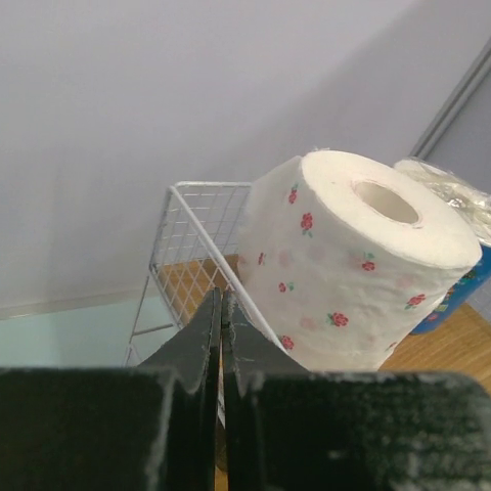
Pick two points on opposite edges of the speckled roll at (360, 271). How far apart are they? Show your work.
True span ≈ 12.5 cm
Opposite edges: (261, 178), (416, 324)
Apparent span = sqrt((416 - 261)^2 + (324 - 178)^2) = 213 px
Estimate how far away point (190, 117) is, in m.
0.588
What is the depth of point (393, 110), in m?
0.778
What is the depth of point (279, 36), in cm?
56.2
